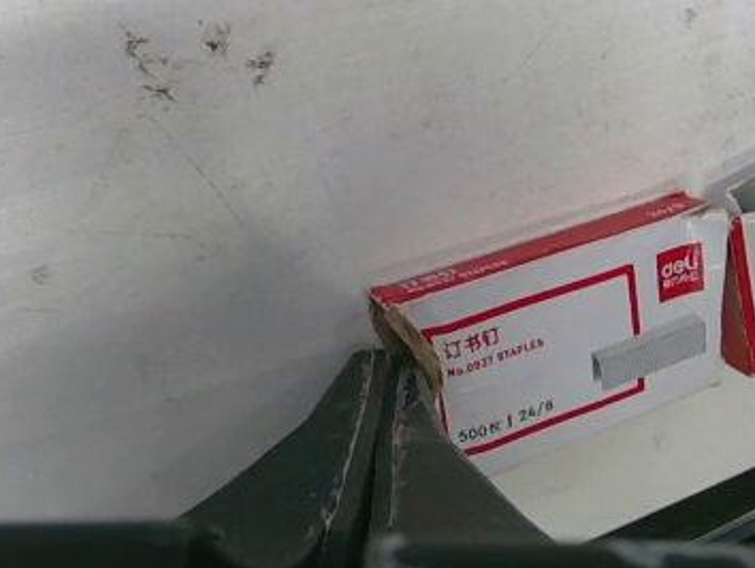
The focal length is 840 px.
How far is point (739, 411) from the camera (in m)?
0.191
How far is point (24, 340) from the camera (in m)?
0.127
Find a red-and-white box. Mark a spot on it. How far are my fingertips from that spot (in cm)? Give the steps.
Where the fingertips would meet: pixel (385, 379), depth ≈ 14.9 cm
Red-and-white box: pixel (557, 336), depth ≈ 15.1 cm
Ahead = object depth - fingertip depth = 15.1 - 14.9 = 0.2 cm
Right of the fingertips ≈ 3.1 cm
Down from the fingertips ≈ -0.8 cm
Straight-line distance = sqrt(ahead^2 + right^2 + down^2) = sqrt(0.2^2 + 3.1^2 + (-0.8)^2) = 3.2 cm
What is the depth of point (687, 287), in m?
0.159
